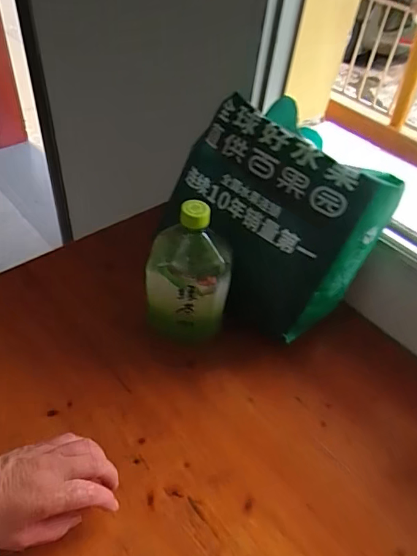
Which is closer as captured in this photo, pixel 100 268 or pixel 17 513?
pixel 17 513

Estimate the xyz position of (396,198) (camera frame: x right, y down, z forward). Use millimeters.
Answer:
(215, -91, 498)

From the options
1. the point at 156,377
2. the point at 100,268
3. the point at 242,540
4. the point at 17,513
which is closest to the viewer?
the point at 17,513

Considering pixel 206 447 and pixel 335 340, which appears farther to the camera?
pixel 335 340

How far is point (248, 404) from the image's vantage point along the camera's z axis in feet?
1.77

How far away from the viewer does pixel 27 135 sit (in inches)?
94.86

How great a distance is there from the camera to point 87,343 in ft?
1.96

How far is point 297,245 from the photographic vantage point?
0.51 m

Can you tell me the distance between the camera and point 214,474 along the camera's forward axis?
48.0 cm

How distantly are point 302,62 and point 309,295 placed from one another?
398mm

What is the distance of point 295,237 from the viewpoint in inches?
20.09

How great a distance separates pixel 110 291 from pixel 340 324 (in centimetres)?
33.9

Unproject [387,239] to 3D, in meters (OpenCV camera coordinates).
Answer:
(0.232, -0.050, 0.563)

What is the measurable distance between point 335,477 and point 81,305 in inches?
16.10

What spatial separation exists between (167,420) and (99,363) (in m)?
0.12

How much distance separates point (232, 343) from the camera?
579 mm

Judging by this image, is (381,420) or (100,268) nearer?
(381,420)

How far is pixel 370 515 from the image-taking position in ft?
1.53

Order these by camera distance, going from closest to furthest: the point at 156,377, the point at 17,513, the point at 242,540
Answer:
the point at 17,513 → the point at 242,540 → the point at 156,377

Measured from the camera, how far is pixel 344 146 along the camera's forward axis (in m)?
0.84

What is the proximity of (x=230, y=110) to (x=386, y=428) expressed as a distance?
0.44 metres

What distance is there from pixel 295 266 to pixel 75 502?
1.135 ft

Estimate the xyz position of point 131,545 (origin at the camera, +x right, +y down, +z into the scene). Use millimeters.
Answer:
(-75, 262, 426)
